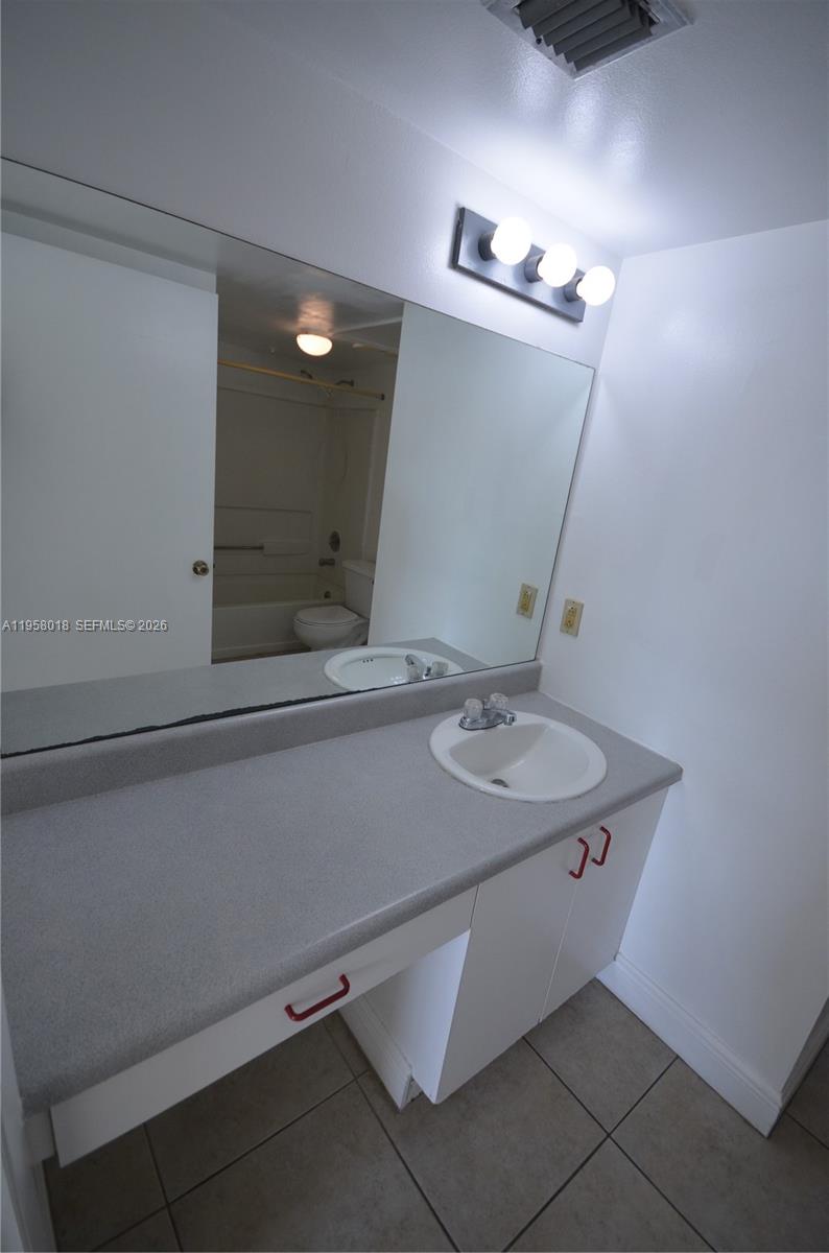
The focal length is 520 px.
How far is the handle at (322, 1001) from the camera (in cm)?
81.9
